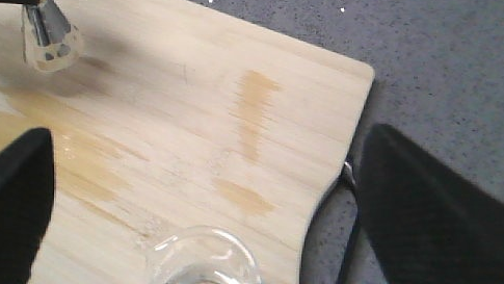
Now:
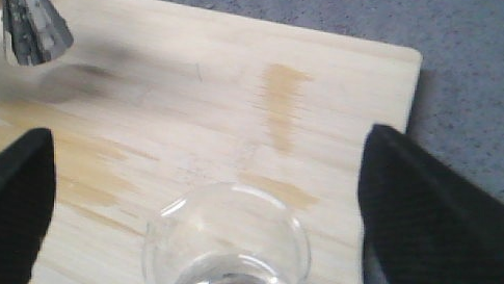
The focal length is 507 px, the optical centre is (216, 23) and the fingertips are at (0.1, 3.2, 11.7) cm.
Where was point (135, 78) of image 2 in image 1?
[130, 75]
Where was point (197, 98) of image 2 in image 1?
[183, 101]
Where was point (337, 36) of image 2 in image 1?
[306, 45]
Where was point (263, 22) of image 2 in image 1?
[244, 22]
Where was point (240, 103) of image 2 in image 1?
[219, 109]
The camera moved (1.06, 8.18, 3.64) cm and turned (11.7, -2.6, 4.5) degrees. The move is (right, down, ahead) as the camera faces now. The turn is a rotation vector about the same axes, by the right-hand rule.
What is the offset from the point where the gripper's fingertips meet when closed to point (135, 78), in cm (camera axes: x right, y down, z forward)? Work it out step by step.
Same point in image 1: (130, 75)
Lens distortion: small
Without the rotation = (130, 75) rotated by (-11.7, 2.6, -4.5) degrees = (159, 189)
Shift in y = 189 − 78 = 111 px
Pixels from centre = 189 − 23 = 166 px
Depth = (focal length × move down − pixels from centre × move ahead) / shift = (507 × 8.18 − 166 × 3.64) / 111 = (4147.26 − 604.24) / 111 = 3543.02 / 111 = 31.9 cm
Right of the camera = (x − centre x) × depth / focal length = (135 − 216) × 31.9 / 507 = -5.1 cm
Down from the camera = (y − centre y) × depth / focal length = (78 − 23) × 31.9 / 507 = 3.5 cm
Offset = (right, down, depth) − fingertips = (-5.1, 3.5, 31.9) − (0.1, 3.2, 11.7) = (-5.2, 0.3, 20.2) cm
Between the fingers? no
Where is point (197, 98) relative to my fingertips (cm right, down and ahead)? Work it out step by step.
Same point in image 1: (183, 101)
Lens distortion: small
Without the rotation = (183, 101) rotated by (-11.7, 2.6, -4.5) degrees = (216, 213)
Shift in y = 213 − 98 = 115 px
Pixels from centre = 213 − 23 = 190 px
Depth = (focal length × move down − pixels from centre × move ahead) / shift = (507 × 8.18 − 190 × 3.64) / 115 = (4147.26 − 691.6) / 115 = 3455.66 / 115 = 30.0 cm
Right of the camera = (x − centre x) × depth / focal length = (197 − 216) × 30.0 / 507 = -1.1 cm
Down from the camera = (y − centre y) × depth / focal length = (98 − 23) × 30.0 / 507 = 4.4 cm
Offset = (right, down, depth) − fingertips = (-1.1, 4.4, 30.0) − (0.1, 3.2, 11.7) = (-1.2, 1.2, 18.3) cm
Between the fingers? no
